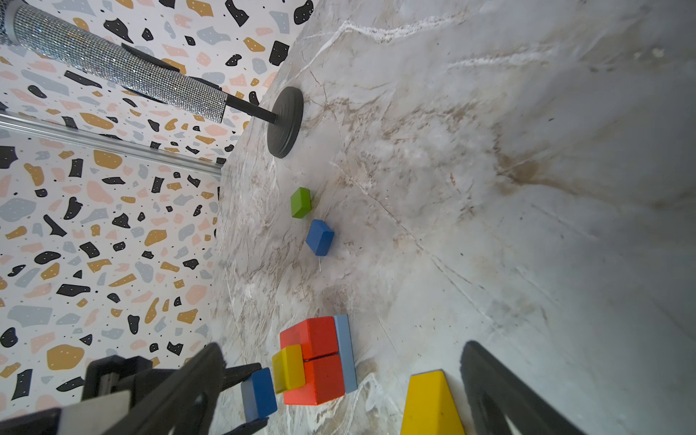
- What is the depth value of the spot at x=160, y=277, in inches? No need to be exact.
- Approximately 29 inches.
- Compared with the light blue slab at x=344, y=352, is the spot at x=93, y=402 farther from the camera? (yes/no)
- No.
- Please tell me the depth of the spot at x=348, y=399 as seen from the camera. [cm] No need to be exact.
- Approximately 23 centimetres.
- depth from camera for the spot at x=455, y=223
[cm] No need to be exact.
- Approximately 17 centimetres.
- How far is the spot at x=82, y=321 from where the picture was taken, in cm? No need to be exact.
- Approximately 63 centimetres.
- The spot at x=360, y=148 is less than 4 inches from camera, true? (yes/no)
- No.
